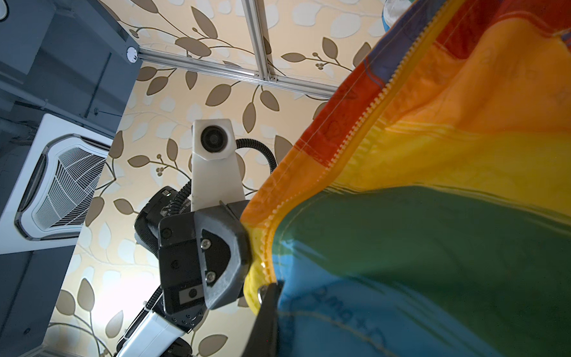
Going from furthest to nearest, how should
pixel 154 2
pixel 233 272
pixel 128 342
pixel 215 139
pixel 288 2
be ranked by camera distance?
pixel 154 2 > pixel 288 2 > pixel 128 342 > pixel 215 139 > pixel 233 272

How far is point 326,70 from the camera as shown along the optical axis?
70.8 centimetres

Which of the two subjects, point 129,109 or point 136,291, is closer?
point 136,291

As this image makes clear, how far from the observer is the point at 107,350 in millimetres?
728

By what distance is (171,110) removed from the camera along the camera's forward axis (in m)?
0.839

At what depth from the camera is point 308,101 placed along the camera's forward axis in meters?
0.820

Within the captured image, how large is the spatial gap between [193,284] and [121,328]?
0.816 m

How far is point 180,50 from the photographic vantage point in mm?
807

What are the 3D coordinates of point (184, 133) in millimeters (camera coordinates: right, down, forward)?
(-384, -163, 823)

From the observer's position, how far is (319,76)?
2.465ft

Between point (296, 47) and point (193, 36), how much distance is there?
358 mm

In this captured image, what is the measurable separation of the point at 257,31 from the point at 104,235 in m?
0.829

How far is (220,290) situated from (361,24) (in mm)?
607

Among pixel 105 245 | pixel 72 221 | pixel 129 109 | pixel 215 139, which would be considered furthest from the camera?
pixel 72 221

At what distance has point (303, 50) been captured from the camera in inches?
25.51

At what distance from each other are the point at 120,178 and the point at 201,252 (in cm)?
84.0

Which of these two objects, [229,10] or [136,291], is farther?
[136,291]

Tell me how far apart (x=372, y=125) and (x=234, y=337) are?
31.90 inches

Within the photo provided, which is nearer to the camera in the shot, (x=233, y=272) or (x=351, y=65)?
(x=233, y=272)

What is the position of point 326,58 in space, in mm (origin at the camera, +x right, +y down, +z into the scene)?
(130, -350, 659)

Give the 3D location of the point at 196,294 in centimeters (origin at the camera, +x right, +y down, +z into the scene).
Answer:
(-7.5, 9.2, 18.6)

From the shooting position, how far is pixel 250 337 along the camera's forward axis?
66 millimetres

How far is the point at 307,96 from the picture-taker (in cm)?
82.3
